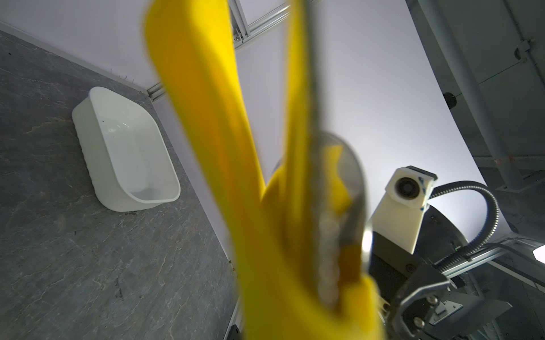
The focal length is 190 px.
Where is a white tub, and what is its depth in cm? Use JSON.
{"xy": [88, 123], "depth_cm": 34.5}
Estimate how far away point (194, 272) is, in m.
0.484
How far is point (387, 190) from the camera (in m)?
0.207
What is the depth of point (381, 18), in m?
0.659
